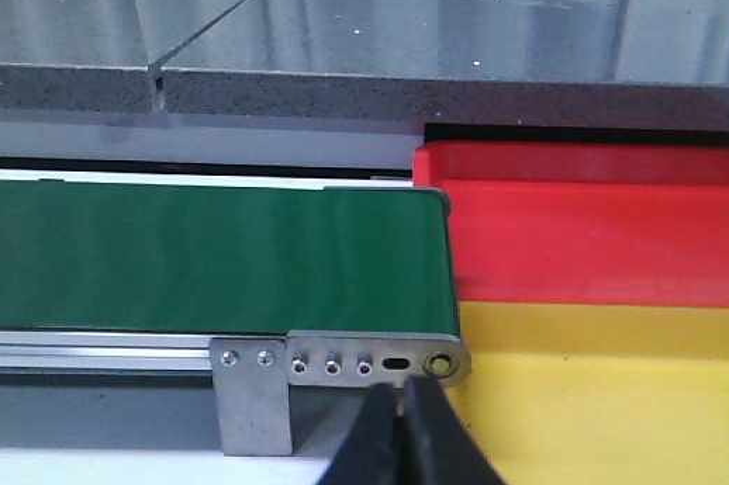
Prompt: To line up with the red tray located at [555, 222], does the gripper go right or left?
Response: right

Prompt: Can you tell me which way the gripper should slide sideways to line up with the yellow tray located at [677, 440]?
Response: right

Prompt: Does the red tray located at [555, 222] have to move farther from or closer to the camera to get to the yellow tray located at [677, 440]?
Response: closer

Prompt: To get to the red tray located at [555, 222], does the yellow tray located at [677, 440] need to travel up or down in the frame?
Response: up

